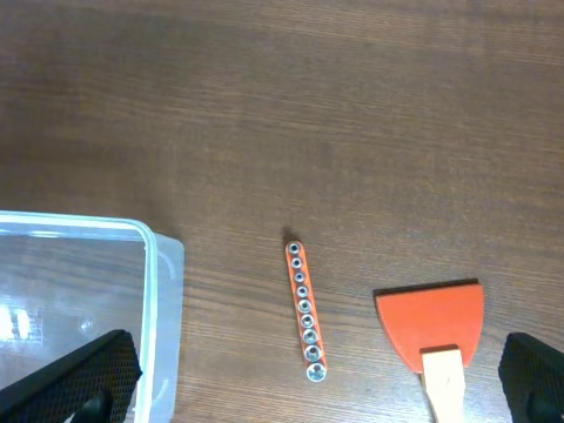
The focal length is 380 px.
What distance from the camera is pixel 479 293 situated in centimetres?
33.2

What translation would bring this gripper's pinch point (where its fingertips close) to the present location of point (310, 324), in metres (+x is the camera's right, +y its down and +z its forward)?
(0.018, 0.065, 0.240)

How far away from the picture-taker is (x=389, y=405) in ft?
1.09

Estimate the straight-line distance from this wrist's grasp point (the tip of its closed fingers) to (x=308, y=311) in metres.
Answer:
0.26

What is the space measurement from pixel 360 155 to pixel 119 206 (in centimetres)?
23.2

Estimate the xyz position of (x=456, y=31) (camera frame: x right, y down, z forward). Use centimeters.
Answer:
(17.6, -18.2, 36.7)

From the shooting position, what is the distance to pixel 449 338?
0.33m

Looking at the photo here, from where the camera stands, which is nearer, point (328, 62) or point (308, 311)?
point (308, 311)

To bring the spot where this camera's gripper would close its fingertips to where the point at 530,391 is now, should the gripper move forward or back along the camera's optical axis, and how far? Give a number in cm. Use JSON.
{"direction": "back", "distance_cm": 1.7}

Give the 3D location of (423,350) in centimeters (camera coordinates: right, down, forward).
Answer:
(12.6, 12.4, 33.0)

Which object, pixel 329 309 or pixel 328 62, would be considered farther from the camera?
pixel 328 62

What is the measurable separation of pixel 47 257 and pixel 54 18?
0.24m

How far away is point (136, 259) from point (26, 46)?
24.1cm

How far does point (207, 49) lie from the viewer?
1.257ft

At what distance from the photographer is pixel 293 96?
1.218 feet

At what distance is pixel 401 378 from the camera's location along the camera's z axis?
1.099ft

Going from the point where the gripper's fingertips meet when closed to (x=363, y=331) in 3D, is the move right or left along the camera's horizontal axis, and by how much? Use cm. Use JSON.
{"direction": "right", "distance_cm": 6.7}

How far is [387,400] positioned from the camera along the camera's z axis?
0.33 meters

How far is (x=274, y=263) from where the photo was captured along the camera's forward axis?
1.164 ft

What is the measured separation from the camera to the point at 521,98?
35.5cm

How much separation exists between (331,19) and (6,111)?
33.1 cm

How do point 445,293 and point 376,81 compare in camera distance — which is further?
point 376,81

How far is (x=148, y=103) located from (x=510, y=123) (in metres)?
0.35

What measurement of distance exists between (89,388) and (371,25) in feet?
1.28

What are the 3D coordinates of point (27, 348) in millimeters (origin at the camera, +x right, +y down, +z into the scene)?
(-228, 124, 362)
